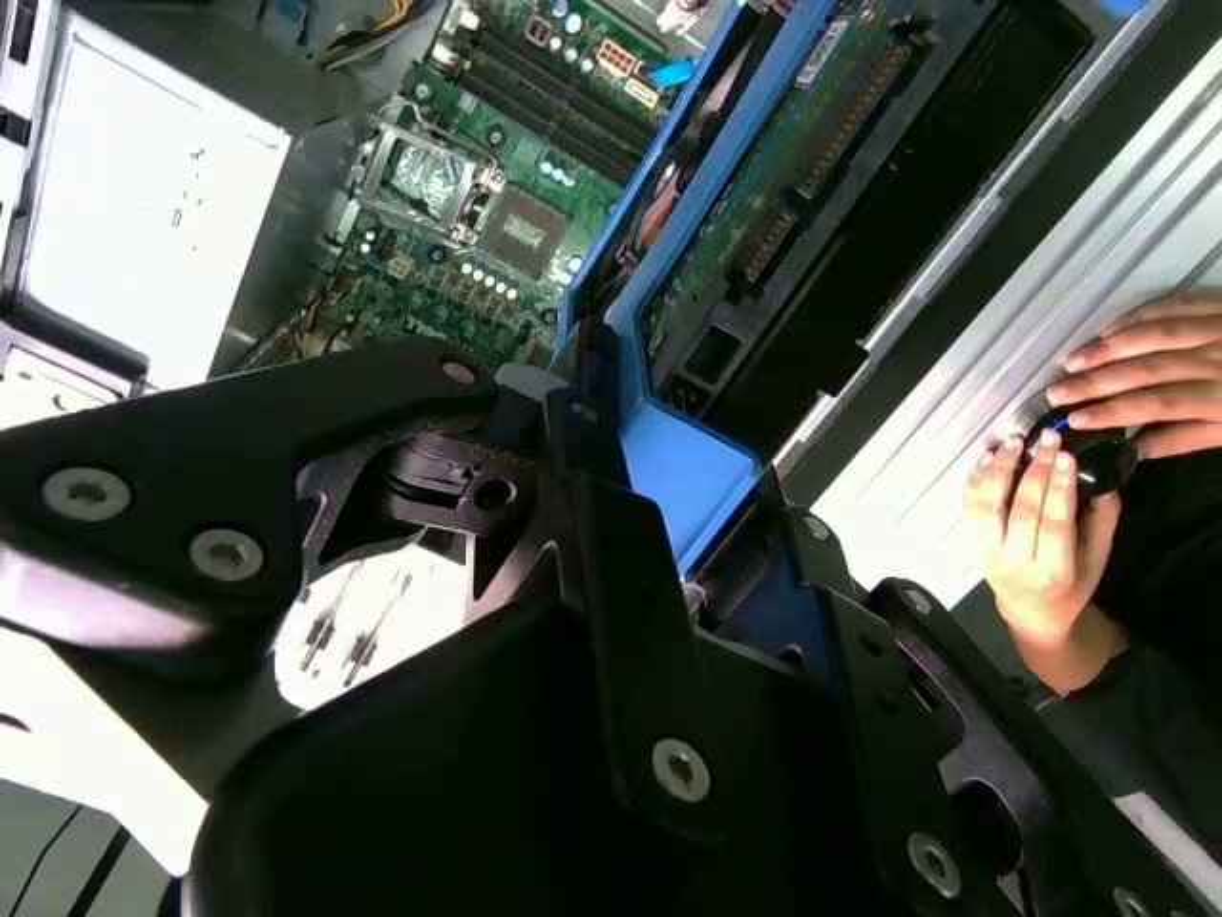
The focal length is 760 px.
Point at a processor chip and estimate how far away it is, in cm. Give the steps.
Pixel: (524, 234)
Edge pixels: (490, 216), (557, 250)
Size in pixels = sqrt((557 - 490)**2 + (250 - 216)**2) = 75 px
Physical size ~ 4.2 cm
Distance from the camera = focal length * physical size / size in pixels = 760 * 4.2 / 75 = 42.6 cm
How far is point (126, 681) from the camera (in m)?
0.06
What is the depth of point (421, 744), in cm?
6.4
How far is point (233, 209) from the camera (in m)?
0.29
